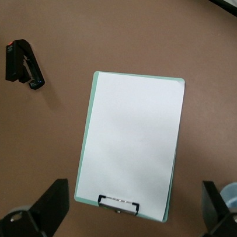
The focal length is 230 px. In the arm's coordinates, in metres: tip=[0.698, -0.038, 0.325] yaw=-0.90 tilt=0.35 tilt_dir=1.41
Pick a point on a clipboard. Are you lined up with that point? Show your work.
Clipboard: pixel (132, 143)
Going straight down, the gripper lands at: (182, 152)
Offset right in the picture: about -0.112 m
Offset up in the picture: about 0.018 m
Picture right, in the arm's axes = (cos(yaw), sin(yaw)) = (cos(-0.90), sin(-0.90)) = (0.622, -0.783)
Picture up, in the arm's axes = (-sin(yaw), cos(yaw)) = (0.783, 0.622)
Move = offset right * picture right + offset up * picture up = -0.112 * (0.622, -0.783) + 0.018 * (0.783, 0.622) = (-0.056, 0.099) m
Target = tip + move = (0.698, -0.038) + (-0.056, 0.099) = (0.642, 0.061) m
Length of the move = sqrt((-0.056)^2 + 0.099^2) = 0.114 m
Lined up (within 0.02 m)? 0.114 >= 0.02, so no
